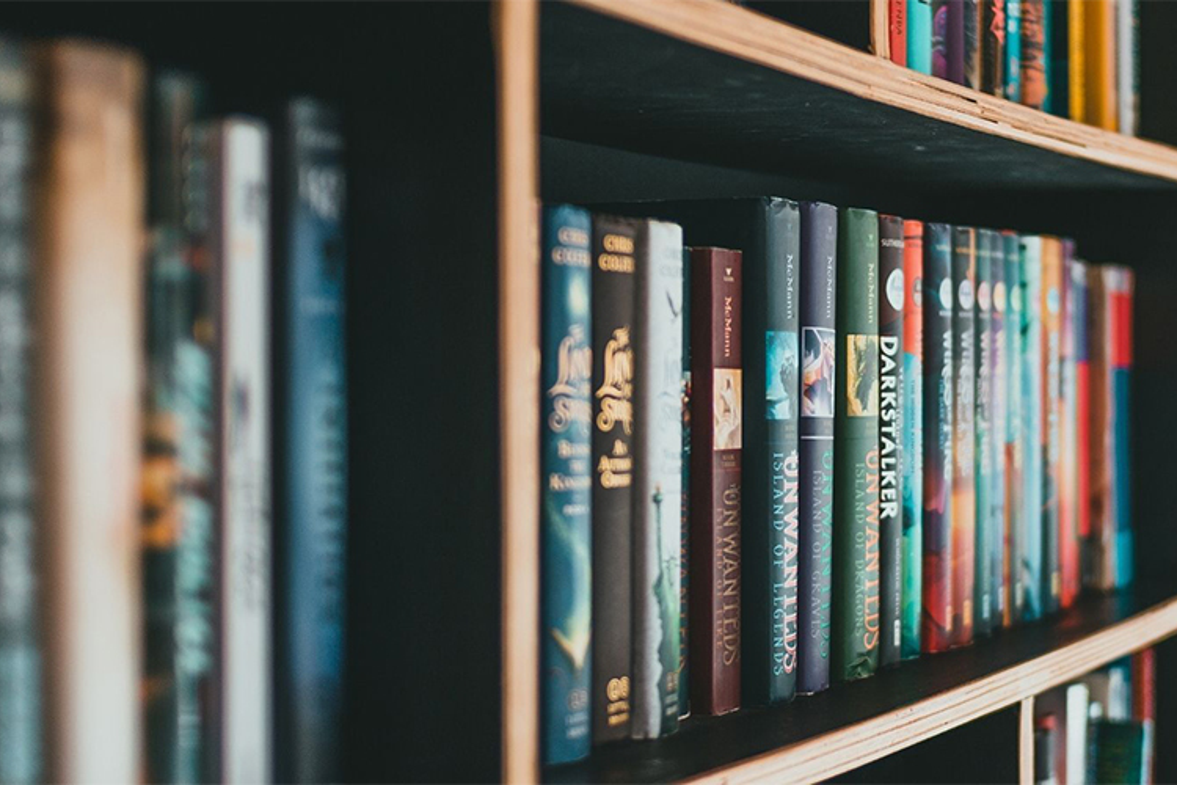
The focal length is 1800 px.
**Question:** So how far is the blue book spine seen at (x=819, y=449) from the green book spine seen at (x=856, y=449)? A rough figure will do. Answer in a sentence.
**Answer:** The blue book spine seen at (x=819, y=449) and the green book spine seen at (x=856, y=449) sit about 29 millimeters from each other.

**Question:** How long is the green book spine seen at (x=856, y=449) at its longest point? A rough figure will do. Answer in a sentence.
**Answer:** The longest visible dimension of the green book spine seen at (x=856, y=449) is 221 millimeters.

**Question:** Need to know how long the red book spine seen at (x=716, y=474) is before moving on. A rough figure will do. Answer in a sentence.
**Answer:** At its longest, the red book spine seen at (x=716, y=474) measures roughly 199 millimeters.

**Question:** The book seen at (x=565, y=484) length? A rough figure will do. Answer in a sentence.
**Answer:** The length of the book seen at (x=565, y=484) is about 209 millimeters.

